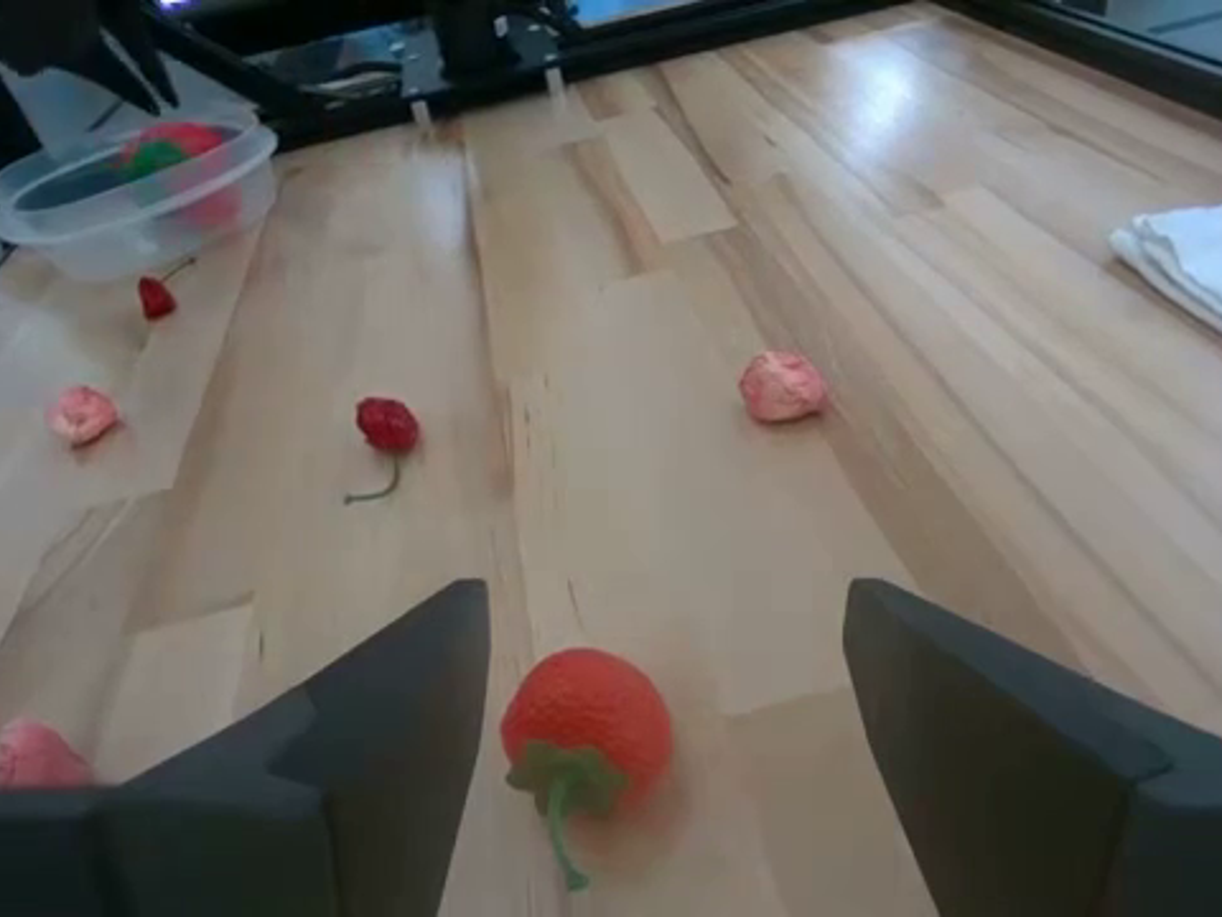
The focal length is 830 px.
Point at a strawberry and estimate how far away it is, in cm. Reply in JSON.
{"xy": [589, 717], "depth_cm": 18.7}
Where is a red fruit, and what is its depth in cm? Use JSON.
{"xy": [159, 304], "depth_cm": 46.2}
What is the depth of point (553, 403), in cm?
33.2
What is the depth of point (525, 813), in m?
0.20
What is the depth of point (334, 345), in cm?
40.2
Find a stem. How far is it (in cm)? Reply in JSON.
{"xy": [350, 497], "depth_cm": 31.0}
